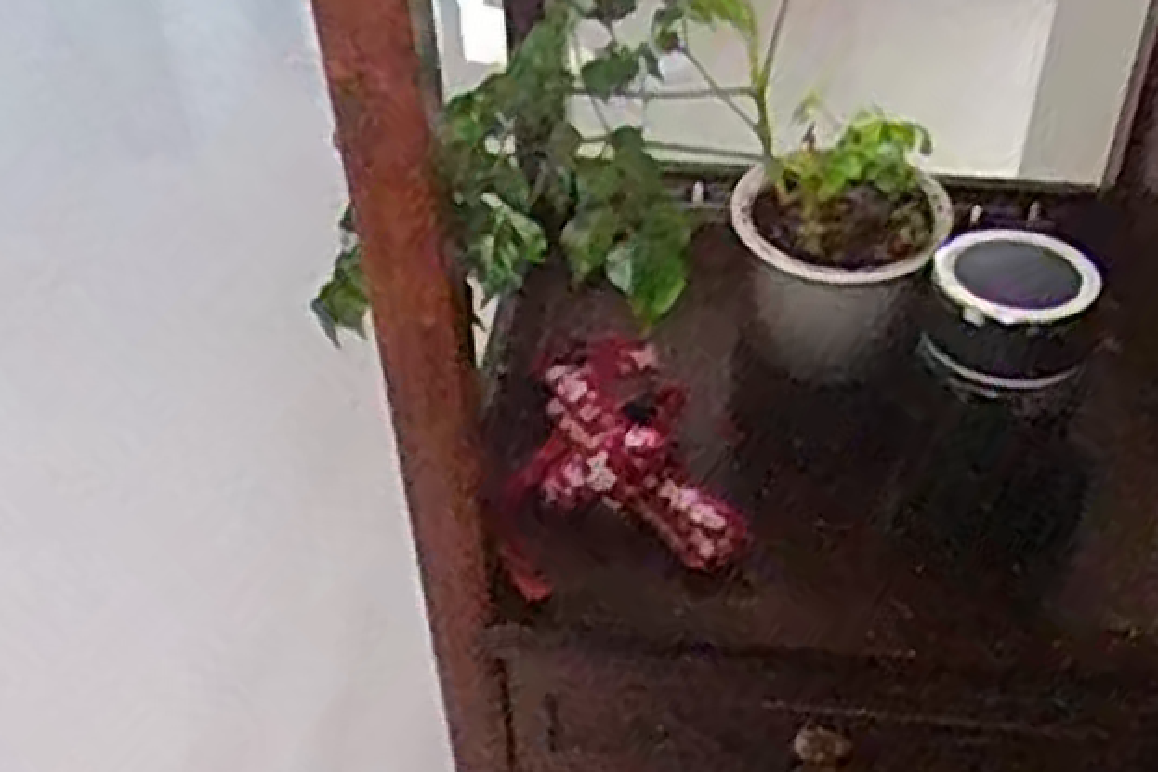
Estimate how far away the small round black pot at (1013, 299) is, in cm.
65.6
